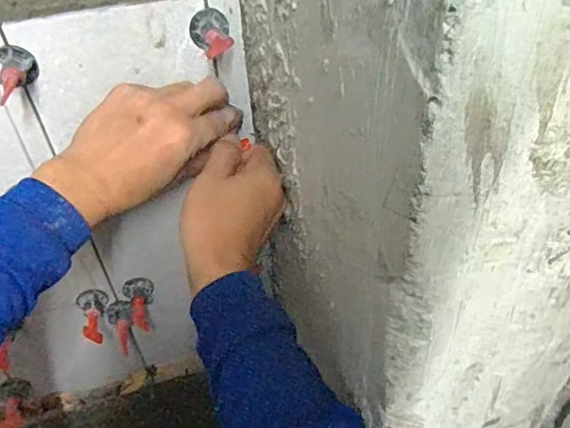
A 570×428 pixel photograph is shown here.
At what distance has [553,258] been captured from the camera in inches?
8.73

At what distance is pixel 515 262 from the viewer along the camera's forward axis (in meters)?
0.214

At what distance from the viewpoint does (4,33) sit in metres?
0.366

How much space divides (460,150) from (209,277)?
0.217 metres

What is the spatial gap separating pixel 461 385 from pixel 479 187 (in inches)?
5.66

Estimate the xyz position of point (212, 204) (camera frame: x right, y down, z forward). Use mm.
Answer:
(-52, -7, 362)

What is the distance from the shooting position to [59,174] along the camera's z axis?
36.0 centimetres

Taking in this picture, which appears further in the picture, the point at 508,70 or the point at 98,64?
the point at 98,64

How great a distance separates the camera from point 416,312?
221 millimetres

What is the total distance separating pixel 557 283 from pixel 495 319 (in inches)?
1.26

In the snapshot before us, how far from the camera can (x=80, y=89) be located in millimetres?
409

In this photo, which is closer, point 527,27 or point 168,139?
point 527,27

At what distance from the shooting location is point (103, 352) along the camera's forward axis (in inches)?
25.14

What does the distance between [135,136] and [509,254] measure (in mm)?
268

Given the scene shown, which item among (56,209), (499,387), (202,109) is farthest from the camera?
(202,109)

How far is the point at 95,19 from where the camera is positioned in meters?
0.380

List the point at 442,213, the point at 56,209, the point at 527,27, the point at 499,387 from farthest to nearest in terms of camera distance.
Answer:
1. the point at 56,209
2. the point at 499,387
3. the point at 442,213
4. the point at 527,27

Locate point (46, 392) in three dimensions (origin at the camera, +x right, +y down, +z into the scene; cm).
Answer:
(-30.3, 22.7, 63.8)

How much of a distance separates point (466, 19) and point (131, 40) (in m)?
0.323

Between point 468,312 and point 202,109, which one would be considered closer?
point 468,312

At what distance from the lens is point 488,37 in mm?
140

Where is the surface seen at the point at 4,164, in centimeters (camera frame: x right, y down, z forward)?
(-23.8, -4.2, 42.7)

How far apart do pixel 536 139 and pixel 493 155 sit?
0.051 feet
